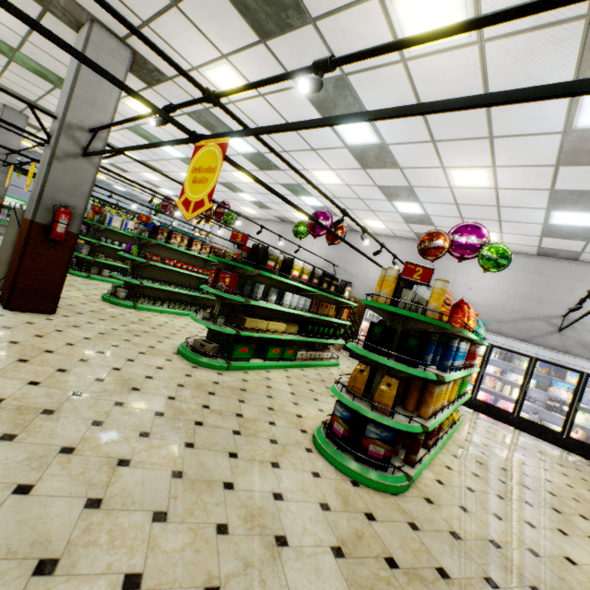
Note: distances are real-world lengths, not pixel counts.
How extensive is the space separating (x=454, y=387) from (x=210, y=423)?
3950mm

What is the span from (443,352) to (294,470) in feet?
7.48

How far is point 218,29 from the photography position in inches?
166

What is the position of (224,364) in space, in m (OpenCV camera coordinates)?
(-1.27, 1.26, 5.33)

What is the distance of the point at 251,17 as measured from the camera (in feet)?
12.7

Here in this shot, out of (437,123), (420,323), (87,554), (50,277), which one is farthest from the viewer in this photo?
(50,277)

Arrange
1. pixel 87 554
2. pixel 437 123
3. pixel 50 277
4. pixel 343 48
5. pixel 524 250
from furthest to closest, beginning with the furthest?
1. pixel 524 250
2. pixel 50 277
3. pixel 437 123
4. pixel 343 48
5. pixel 87 554

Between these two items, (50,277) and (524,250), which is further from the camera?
(524,250)

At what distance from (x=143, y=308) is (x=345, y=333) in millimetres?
7692

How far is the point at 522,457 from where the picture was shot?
18.7 ft

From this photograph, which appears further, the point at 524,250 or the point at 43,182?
the point at 524,250

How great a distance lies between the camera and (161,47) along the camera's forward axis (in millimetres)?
4984

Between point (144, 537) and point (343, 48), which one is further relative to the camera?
point (343, 48)

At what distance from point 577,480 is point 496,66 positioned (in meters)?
6.97

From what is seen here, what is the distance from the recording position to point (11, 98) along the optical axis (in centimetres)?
974

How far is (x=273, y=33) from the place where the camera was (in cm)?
401

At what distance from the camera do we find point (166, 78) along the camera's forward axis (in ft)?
19.2

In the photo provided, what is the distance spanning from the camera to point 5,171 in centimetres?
1098

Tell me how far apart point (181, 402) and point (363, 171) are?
6.34 meters

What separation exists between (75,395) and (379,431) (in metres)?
3.32

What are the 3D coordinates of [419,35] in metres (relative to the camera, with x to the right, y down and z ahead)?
(0.70, -1.46, 1.66)

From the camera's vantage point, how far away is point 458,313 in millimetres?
3939

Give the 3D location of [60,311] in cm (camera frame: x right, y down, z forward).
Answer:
(-459, 32, 578)
